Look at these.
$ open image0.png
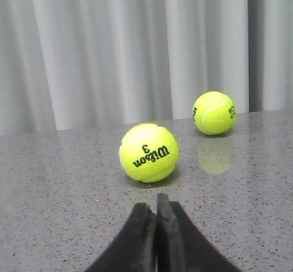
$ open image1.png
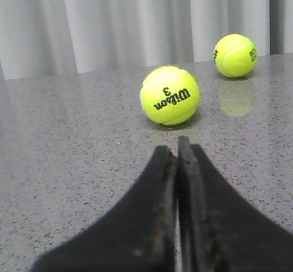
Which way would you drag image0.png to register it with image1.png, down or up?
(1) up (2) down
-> 1
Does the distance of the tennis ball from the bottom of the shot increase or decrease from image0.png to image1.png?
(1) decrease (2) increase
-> 2
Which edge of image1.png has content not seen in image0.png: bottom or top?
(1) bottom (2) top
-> 1
